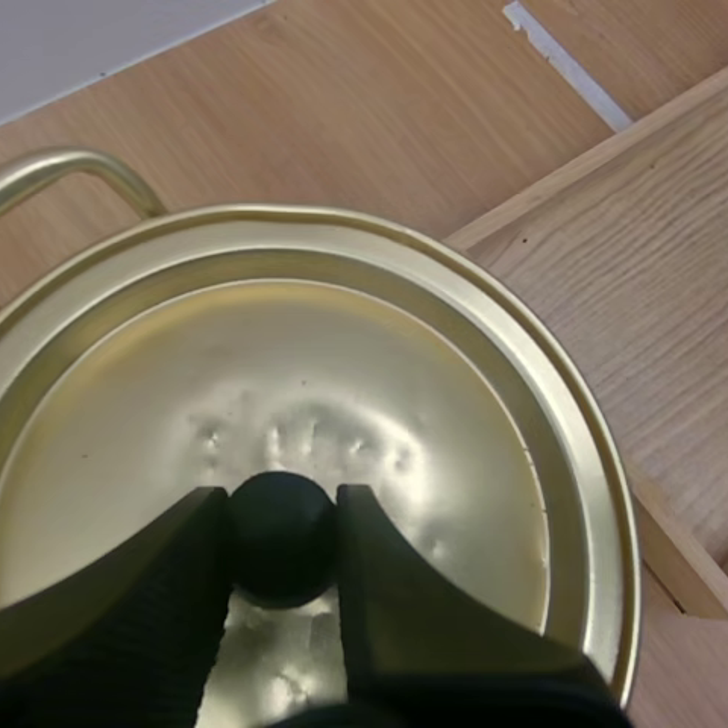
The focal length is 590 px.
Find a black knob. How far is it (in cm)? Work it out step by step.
Location: (282, 534)
Opposite edges: (282, 472), (282, 607)
Size in the image = 607 - 472 = 135 px
Physical size ≈ 2.6 cm
Depth = focal length · physical size / size in the image = 590 · 2.6 / 135 = 11.4 cm
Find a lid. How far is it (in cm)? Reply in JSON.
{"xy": [351, 349], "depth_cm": 15.0}
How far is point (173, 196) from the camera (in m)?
0.237
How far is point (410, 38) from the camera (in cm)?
27.5
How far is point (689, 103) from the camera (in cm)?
25.0
